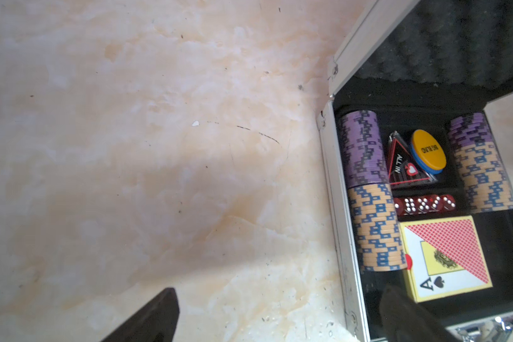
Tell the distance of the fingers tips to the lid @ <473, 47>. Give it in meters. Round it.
approx. 0.23 meters

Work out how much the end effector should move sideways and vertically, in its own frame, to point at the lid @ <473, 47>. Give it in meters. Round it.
0.16 meters right / 0.10 meters up

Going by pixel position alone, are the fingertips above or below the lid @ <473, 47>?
below

